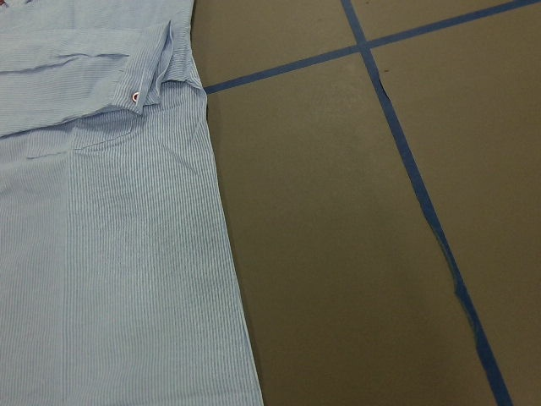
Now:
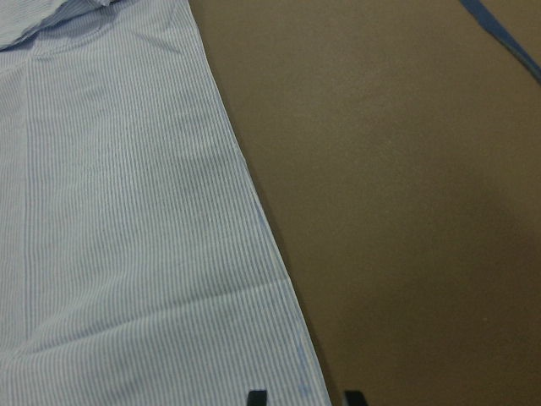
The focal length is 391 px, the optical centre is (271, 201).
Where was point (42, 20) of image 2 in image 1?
[82, 112]
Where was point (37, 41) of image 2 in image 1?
[76, 129]
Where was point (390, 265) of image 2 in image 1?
[329, 393]
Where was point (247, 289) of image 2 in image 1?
[230, 394]
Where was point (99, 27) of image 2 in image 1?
[131, 128]
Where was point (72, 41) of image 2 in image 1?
[106, 137]
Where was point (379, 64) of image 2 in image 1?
[348, 227]
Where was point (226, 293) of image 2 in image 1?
[215, 395]
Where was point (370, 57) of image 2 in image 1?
[342, 218]
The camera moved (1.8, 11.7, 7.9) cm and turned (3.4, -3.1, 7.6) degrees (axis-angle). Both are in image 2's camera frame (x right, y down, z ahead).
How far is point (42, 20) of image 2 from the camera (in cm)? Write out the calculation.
Match in image 1: (82, 112)
Lens distortion: small
Corrected for the turn = (82, 112) rotated by (-3.4, 3.1, -7.6) degrees = (101, 161)
Shift in y = 161 - 20 = 141 px
Pixels from centre = 161 - 201 = -40 px
Depth = (focal length * move down - pixels from centre * move ahead) / shift = (391 * 11.7 - (-40) * 7.9) / 141 = (4574.7 - (-316)) / 141 = 4890.7 / 141 = 34.7 cm
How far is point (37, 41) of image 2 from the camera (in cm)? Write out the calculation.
Match in image 1: (76, 129)
Lens distortion: small
Corrected for the turn = (76, 129) rotated by (-3.4, 3.1, -7.6) degrees = (97, 178)
Shift in y = 178 - 41 = 137 px
Pixels from centre = 178 - 201 = -23 px
Depth = (focal length * move down - pixels from centre * move ahead) / shift = (391 * 11.7 - (-23) * 7.9) / 137 = (4574.7 - (-181.7)) / 137 = 4756.4 / 137 = 34.7 cm
